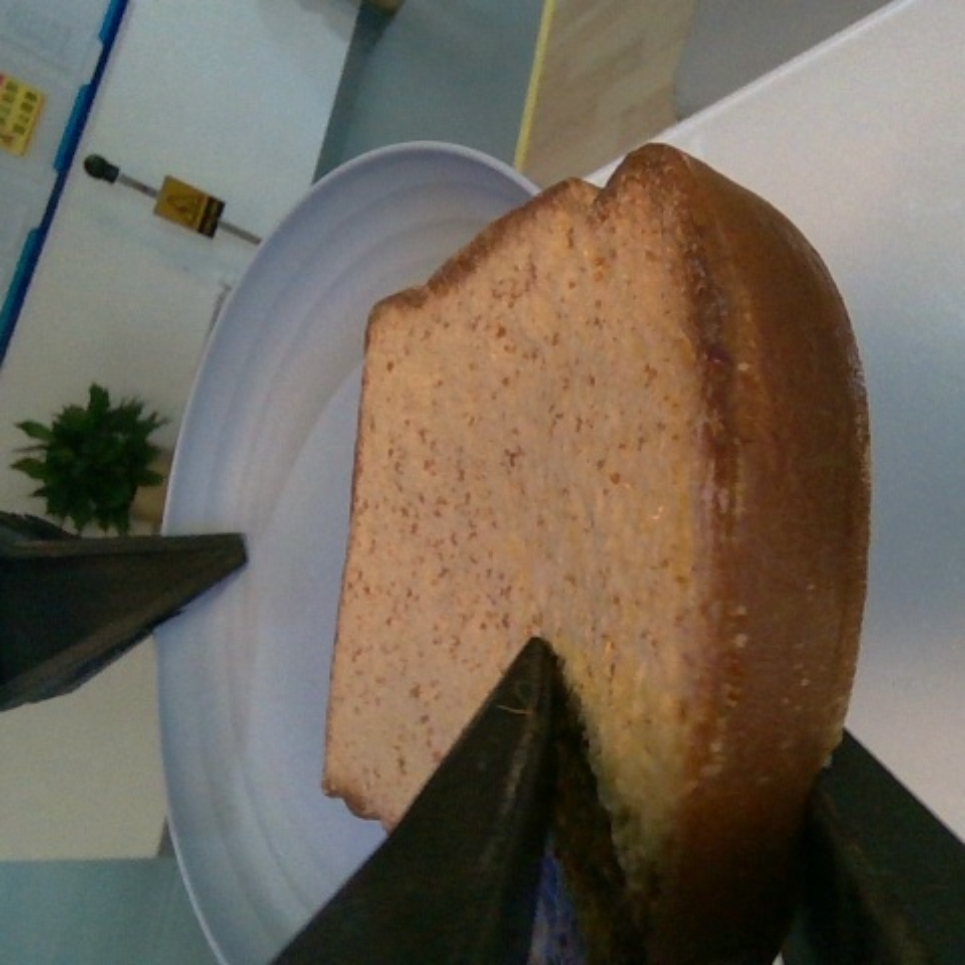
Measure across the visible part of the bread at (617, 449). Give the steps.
True size: about 8.0 cm
Endpoints: (573, 883), (649, 145)
Size in pixels = sqrt((649 - 573)^2 + (883 - 145)^2) = 742 px
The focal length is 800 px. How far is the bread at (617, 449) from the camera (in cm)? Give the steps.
Depth = focal length * true size / size in pixels = 800 * 8.0 / 742 = 8.6 cm
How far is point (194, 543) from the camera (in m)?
0.241
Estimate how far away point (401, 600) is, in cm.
15.1
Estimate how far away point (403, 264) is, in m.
0.213
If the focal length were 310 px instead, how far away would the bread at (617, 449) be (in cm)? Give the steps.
Depth = focal length * true size / size in pixels = 310 * 8.0 / 742 = 3.3 cm
